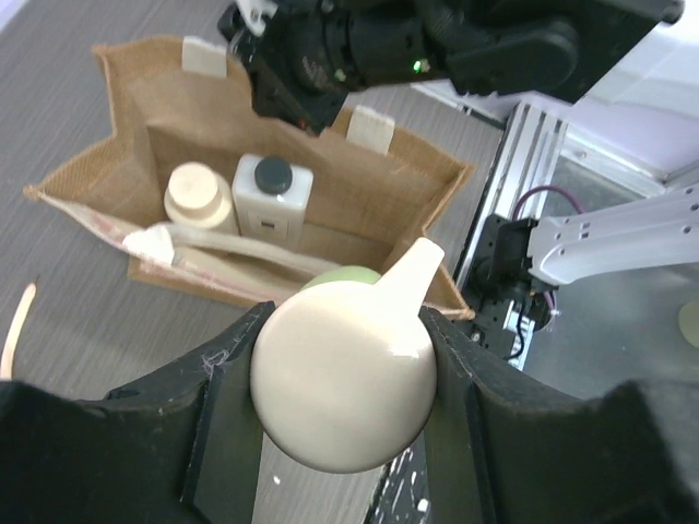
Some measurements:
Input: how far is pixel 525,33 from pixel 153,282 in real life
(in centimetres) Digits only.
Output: 48.7
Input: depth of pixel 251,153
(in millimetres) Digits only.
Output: 468
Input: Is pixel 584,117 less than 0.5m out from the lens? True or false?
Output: false
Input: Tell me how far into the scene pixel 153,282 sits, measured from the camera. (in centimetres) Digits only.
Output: 52.8
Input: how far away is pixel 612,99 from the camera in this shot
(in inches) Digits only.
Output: 8.5
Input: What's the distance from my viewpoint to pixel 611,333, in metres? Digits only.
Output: 0.629
